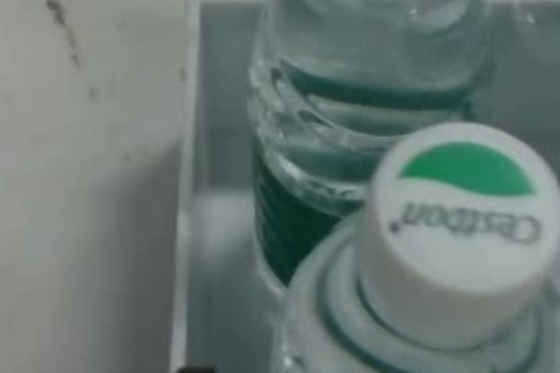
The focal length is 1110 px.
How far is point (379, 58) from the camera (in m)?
0.238
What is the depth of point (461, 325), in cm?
18.8
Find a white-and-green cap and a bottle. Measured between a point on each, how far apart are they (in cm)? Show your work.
White-and-green cap: pixel (461, 237), depth ~ 18.0 cm
Bottle: pixel (370, 52), depth ~ 23.7 cm
Gap across the image ~ 3.9 cm
Depth gap = 23.7 - 18.0 = 5.7 cm
Total distance = sqrt(gap across the image**2 + depth gap**2) = sqrt(3.9**2 + 5.7**2) = 6.9 cm
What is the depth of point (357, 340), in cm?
21.0
